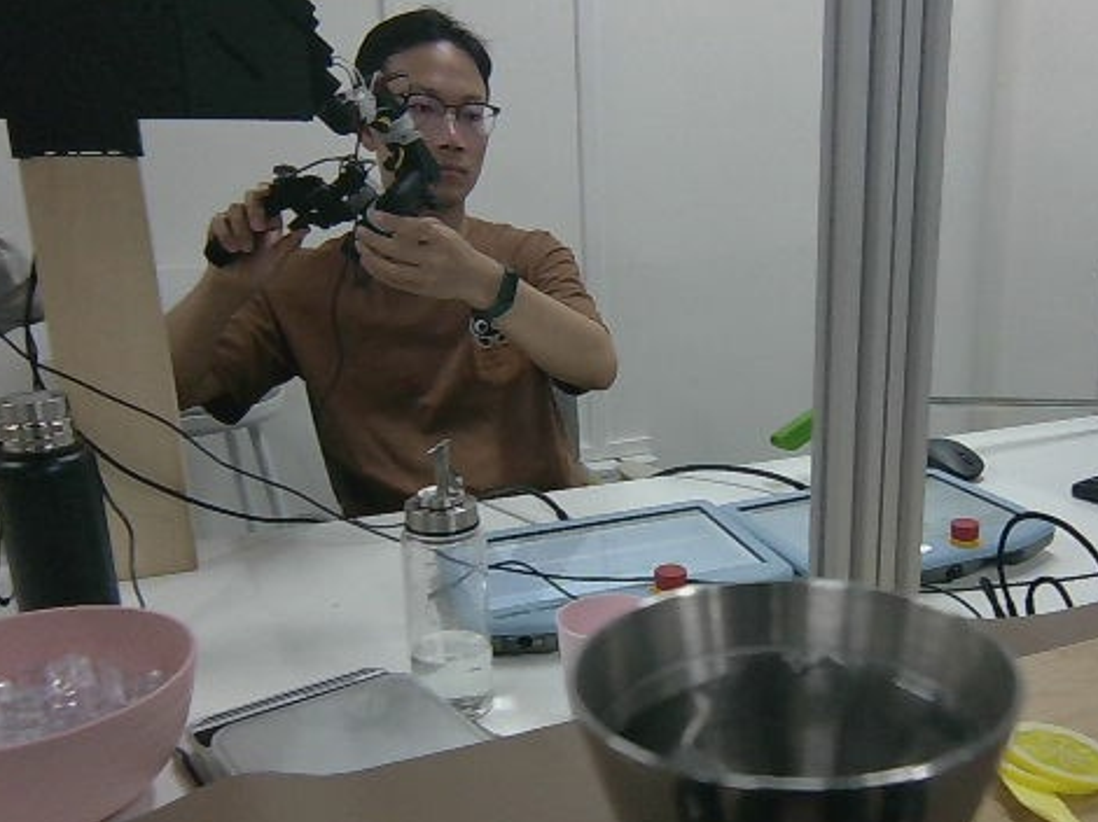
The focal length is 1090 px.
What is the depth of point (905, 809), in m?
0.094
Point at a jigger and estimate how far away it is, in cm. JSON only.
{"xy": [795, 736], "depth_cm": 12.8}
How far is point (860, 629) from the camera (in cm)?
12.8
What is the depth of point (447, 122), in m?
1.465
